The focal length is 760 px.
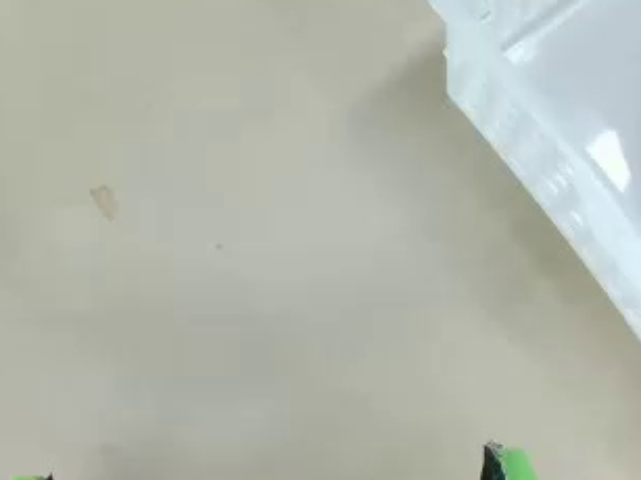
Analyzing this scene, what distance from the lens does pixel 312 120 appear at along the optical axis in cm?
25.3

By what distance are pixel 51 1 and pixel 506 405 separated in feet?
0.715

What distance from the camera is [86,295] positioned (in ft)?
0.811

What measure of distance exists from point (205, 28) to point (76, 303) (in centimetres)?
10.7

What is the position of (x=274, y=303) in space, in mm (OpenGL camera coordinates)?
(-15, -21, -244)

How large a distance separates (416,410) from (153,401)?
86mm

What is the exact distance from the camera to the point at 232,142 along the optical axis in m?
0.252

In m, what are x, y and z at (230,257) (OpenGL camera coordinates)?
(-0.029, -0.006, -0.247)

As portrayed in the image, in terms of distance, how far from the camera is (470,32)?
0.177 m

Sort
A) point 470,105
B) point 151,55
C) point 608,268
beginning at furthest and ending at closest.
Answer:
point 151,55 → point 470,105 → point 608,268

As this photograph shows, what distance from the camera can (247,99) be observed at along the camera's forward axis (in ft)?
0.835

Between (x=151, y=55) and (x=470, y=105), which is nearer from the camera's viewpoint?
(x=470, y=105)

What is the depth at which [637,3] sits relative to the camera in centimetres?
25.2

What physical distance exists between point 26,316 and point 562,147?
182mm

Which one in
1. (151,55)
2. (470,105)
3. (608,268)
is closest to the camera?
(608,268)

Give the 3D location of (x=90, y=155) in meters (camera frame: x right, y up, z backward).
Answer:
(-0.080, 0.030, -0.254)

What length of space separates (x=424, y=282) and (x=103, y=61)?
13.7cm

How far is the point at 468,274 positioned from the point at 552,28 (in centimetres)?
9.2

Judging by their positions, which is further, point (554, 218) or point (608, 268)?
point (554, 218)

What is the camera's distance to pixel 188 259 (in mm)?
247

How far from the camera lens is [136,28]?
0.261 metres

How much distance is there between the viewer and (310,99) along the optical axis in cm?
25.3
